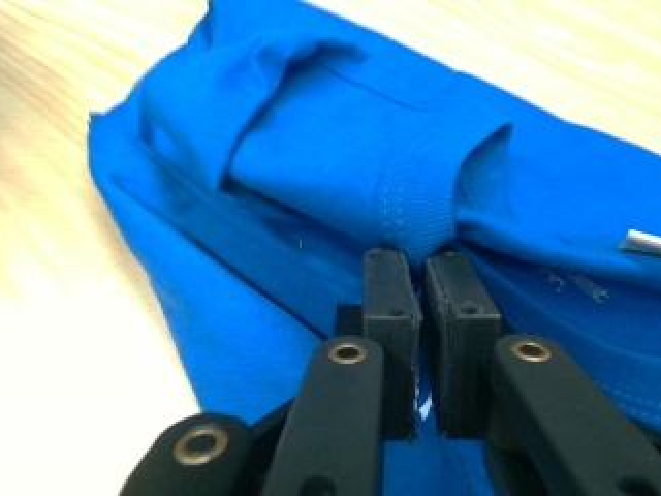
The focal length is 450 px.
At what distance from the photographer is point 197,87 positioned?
11.0cm

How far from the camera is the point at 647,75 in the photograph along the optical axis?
0.18m

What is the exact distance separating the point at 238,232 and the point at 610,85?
6.64 inches

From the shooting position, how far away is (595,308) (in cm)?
9.1

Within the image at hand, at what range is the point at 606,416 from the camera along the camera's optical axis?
0.170 ft

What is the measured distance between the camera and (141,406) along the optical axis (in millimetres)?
126

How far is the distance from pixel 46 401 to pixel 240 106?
96 millimetres

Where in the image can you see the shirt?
(345, 135)

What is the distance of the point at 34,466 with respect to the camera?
0.12 meters

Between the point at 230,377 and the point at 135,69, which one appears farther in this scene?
the point at 135,69

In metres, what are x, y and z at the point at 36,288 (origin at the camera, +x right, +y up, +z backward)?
(-0.090, -0.012, -0.146)

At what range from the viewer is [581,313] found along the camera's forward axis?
0.09 meters

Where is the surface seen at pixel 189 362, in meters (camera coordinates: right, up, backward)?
(-0.030, -0.025, -0.099)

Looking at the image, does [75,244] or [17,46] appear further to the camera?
[17,46]

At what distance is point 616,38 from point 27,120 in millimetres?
248

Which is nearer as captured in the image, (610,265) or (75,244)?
(610,265)

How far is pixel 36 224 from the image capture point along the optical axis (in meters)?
0.16
